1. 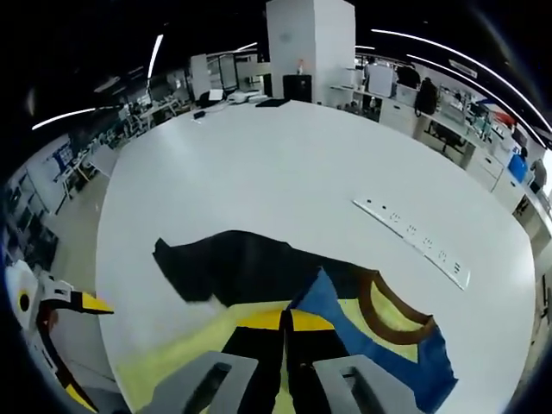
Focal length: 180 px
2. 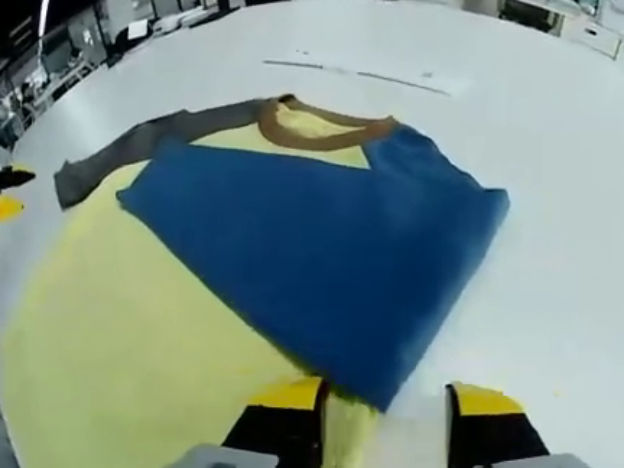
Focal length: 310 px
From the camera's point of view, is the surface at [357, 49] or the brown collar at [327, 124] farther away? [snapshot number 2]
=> the surface at [357, 49]
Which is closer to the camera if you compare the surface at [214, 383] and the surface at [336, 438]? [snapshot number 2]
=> the surface at [336, 438]
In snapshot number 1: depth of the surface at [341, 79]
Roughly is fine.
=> around 171 cm
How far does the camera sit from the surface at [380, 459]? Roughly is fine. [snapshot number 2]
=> around 10 cm
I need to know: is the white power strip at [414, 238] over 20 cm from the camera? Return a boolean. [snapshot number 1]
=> true
